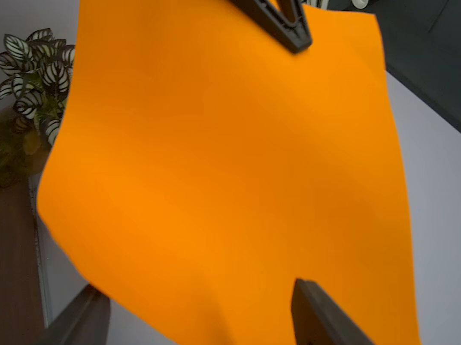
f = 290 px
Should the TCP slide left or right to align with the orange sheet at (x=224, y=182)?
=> right
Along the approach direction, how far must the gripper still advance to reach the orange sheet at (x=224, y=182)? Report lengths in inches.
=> 2.2
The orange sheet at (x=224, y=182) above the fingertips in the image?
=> yes
